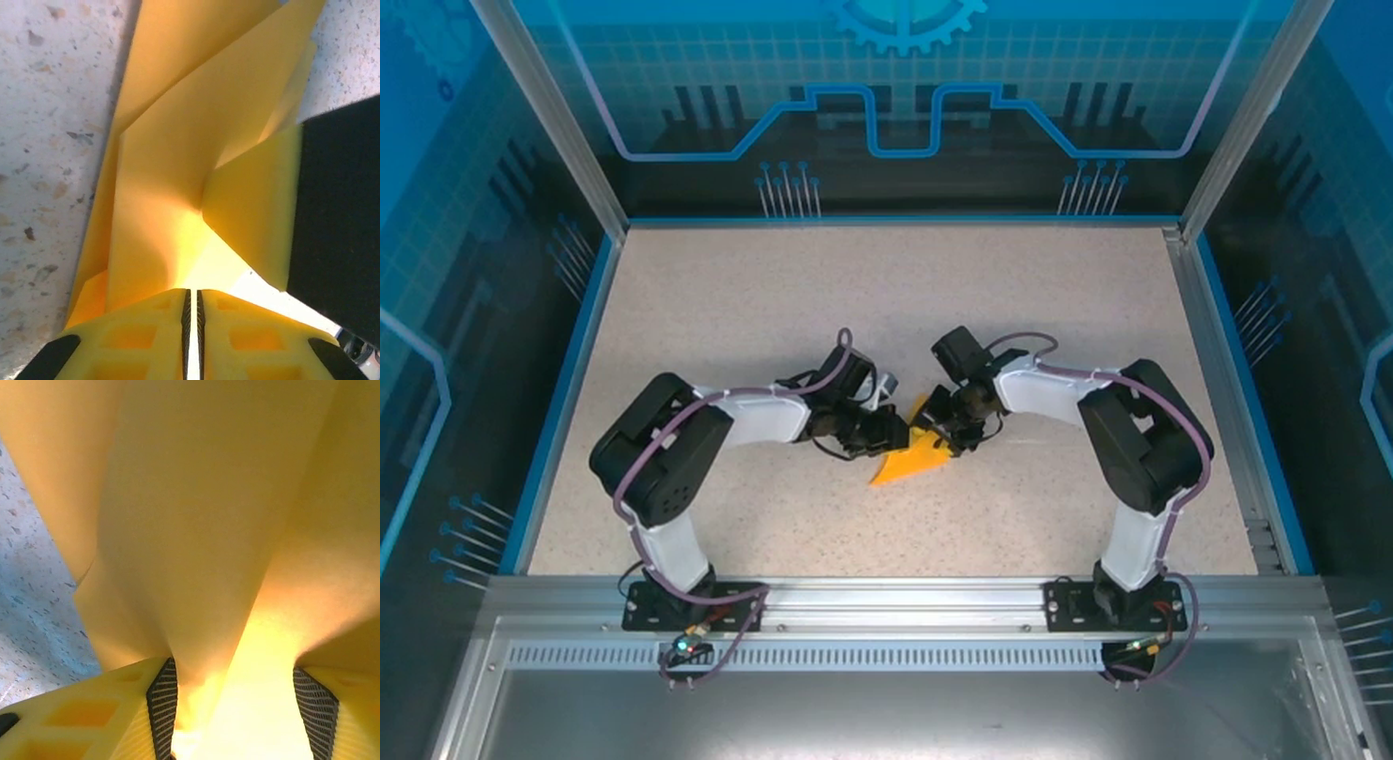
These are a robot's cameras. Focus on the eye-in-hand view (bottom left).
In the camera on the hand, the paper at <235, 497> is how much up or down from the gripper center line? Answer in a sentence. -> In tool coordinates, the vertical delta from the gripper's pointing axis to the paper at <235, 497> is 2.0 inches up.
